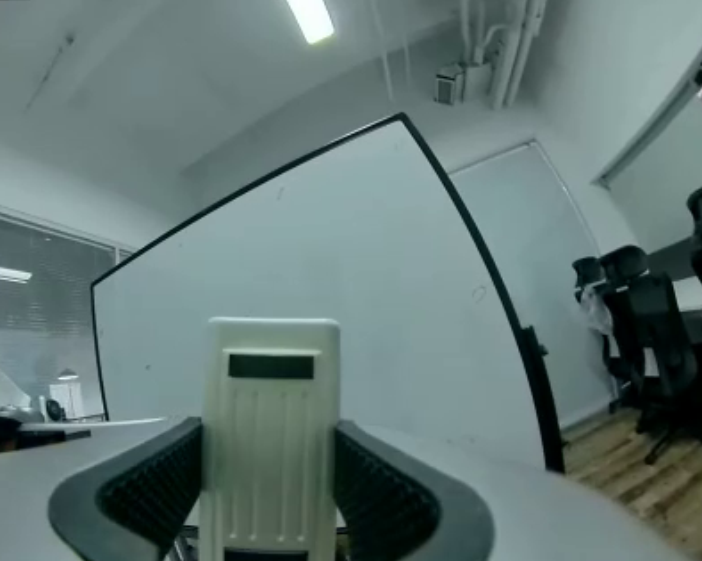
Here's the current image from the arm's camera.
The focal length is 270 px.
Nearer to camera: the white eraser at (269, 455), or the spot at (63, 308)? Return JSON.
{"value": "white eraser at (269, 455)"}

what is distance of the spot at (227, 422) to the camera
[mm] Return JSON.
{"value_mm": 83}

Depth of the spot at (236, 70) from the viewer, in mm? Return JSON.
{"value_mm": 1899}

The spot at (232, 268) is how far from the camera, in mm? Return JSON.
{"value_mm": 637}

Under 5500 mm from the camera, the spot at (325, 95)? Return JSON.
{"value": true}

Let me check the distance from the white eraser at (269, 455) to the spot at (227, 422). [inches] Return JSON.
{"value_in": 0.8}

